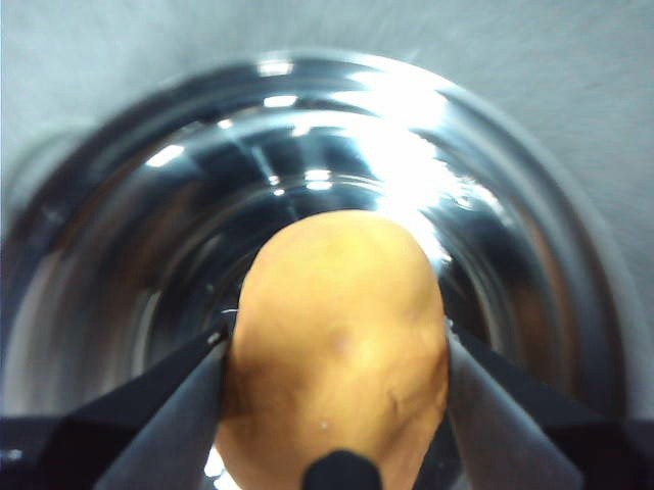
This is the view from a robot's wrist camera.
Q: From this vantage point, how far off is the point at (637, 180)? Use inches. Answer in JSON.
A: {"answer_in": 11.8}
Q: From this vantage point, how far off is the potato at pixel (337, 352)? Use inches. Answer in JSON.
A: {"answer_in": 3.8}
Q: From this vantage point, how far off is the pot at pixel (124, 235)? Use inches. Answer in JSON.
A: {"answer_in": 8.5}
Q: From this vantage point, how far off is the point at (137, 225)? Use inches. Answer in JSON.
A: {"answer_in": 8.6}
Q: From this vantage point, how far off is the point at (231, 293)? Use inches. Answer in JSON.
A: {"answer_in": 10.4}
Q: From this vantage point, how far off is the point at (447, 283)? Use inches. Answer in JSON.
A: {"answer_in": 9.1}
